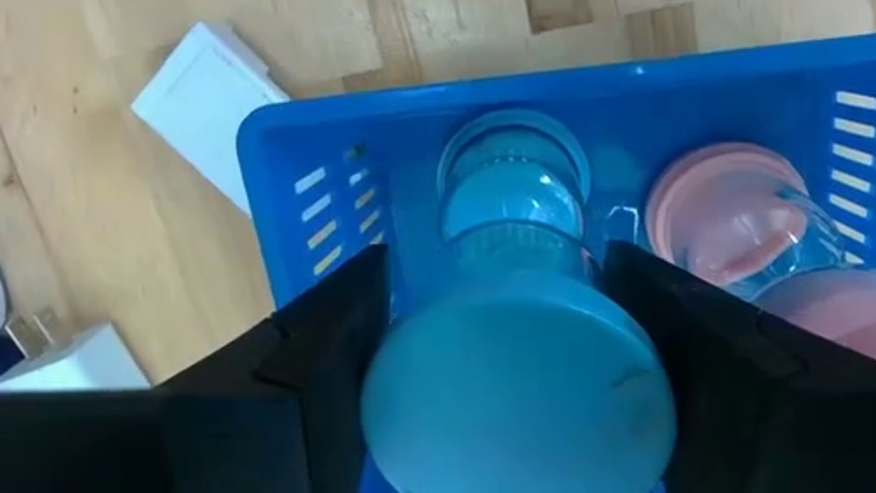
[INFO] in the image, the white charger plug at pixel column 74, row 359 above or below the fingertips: below
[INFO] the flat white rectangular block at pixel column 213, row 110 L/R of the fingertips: left
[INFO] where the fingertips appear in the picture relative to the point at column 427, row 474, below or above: above
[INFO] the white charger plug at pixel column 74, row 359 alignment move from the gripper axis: 13.6 cm to the left, 6.7 cm down
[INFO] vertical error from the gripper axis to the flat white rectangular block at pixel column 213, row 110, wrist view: 1.7 cm up
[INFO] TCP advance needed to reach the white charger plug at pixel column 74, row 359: 5.7 cm
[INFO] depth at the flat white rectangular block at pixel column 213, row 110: 15.9 cm
